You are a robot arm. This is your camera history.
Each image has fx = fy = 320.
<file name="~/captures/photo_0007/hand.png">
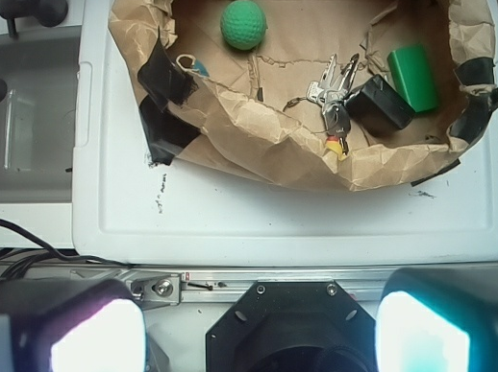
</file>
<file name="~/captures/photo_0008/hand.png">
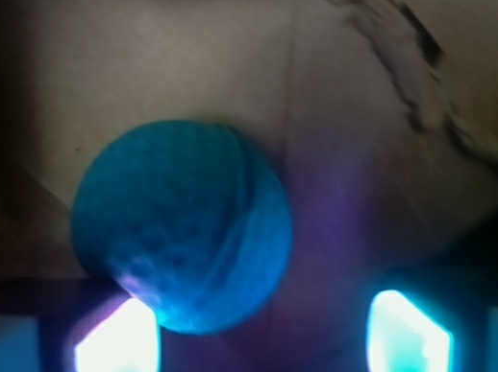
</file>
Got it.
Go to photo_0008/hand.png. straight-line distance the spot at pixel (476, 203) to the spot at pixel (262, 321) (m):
0.07
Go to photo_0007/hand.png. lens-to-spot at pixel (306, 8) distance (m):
0.30
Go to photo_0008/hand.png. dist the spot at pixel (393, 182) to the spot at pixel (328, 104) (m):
0.03
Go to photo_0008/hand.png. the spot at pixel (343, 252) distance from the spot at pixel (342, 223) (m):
0.01
